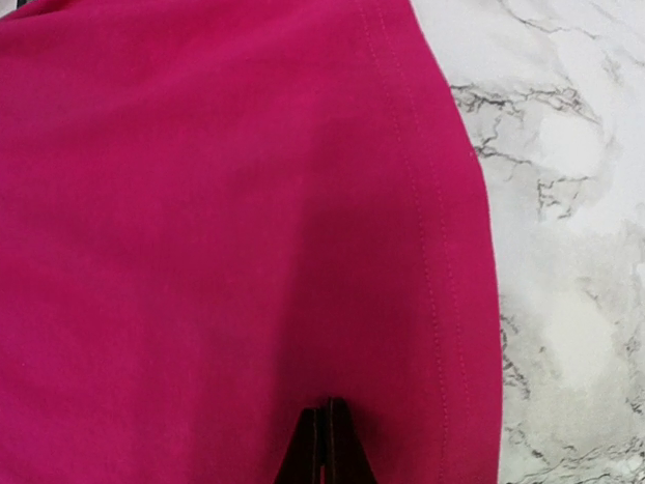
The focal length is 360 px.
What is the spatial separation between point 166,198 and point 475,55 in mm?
120

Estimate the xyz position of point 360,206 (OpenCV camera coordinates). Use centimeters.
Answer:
(1.1, -1.0, 10.3)

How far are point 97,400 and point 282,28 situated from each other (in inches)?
5.67

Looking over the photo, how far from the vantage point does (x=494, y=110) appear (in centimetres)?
11.0

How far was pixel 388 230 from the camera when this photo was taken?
0.333 ft

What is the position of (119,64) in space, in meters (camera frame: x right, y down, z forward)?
(-0.076, -0.067, 0.108)

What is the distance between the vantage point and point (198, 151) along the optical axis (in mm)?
105

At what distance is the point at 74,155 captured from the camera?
105mm

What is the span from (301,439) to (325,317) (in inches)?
1.43

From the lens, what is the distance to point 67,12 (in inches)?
4.20

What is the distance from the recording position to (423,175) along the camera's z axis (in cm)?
10.3

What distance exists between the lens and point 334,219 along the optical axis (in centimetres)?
10.3

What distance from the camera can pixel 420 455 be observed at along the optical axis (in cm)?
9.3

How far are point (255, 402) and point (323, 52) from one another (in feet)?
0.374

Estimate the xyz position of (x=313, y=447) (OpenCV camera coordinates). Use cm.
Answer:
(-0.2, 4.5, 7.0)

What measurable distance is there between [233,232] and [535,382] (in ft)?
0.360

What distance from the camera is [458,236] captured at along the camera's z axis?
101 mm

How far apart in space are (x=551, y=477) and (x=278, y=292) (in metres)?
0.123
